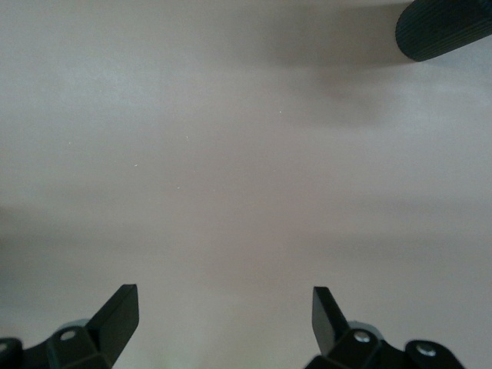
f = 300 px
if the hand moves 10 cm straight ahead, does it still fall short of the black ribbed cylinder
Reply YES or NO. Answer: YES.
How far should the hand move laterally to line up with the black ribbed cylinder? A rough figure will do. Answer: 25 cm right, approximately.
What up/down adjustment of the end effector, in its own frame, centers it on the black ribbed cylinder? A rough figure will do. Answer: 24 cm up.
